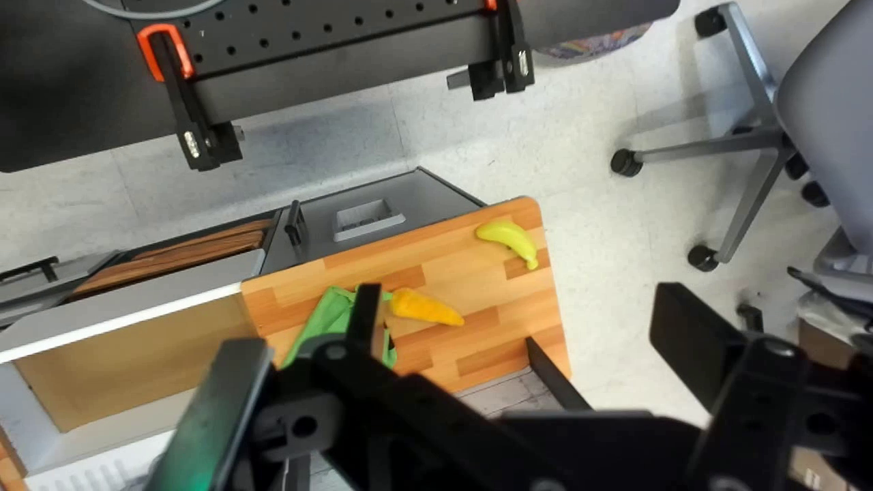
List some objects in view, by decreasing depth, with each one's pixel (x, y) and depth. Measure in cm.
- gray office chair: [770, 132], 113.4 cm
- gray office chair: [824, 101], 81.8 cm
- cardboard box: [80, 383], 68.1 cm
- yellow toy banana: [509, 234], 63.5 cm
- orange toy carrot: [406, 303], 61.8 cm
- green cloth: [331, 315], 61.8 cm
- orange clamp: [187, 68], 37.9 cm

